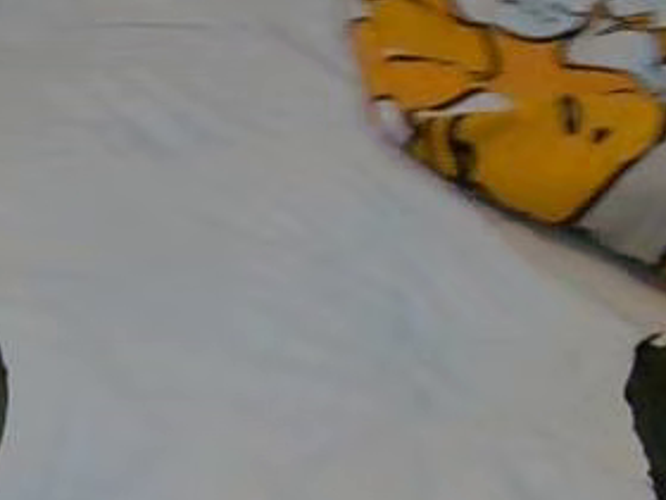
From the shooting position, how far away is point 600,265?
453 mm

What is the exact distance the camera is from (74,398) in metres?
0.347

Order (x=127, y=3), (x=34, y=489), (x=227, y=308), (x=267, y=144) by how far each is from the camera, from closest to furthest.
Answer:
(x=34, y=489), (x=227, y=308), (x=267, y=144), (x=127, y=3)

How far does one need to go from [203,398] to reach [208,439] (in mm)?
21

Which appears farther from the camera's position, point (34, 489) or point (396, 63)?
point (396, 63)

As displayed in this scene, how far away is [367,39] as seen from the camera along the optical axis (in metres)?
0.624

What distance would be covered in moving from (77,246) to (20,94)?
6.09 inches

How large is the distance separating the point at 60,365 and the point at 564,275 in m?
0.226

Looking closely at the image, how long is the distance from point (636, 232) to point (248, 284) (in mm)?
171

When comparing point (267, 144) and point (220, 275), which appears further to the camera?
point (267, 144)

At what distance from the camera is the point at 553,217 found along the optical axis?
0.463 m

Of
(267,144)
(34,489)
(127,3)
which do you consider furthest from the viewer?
(127,3)

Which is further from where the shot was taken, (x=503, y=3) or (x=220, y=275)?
(x=503, y=3)

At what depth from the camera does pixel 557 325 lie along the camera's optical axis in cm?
41.6

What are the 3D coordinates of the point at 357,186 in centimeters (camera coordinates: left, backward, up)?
(-1.2, -49.1, 3.1)

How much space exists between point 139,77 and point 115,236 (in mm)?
167

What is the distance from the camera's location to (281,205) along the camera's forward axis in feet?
1.540

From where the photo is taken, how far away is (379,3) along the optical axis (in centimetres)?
67.1

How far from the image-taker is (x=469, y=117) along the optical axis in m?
0.495

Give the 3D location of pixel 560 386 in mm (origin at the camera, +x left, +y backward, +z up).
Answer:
(-87, -383, -53)

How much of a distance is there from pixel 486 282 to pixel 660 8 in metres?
0.373

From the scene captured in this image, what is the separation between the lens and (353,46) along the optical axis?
2.061 feet

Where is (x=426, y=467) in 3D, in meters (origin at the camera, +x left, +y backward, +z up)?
(-0.032, -0.341, -0.076)
